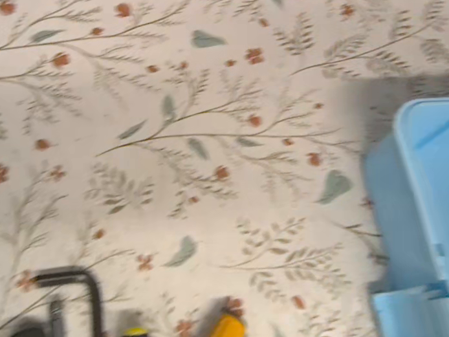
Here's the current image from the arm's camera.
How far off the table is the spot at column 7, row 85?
0.0 cm.
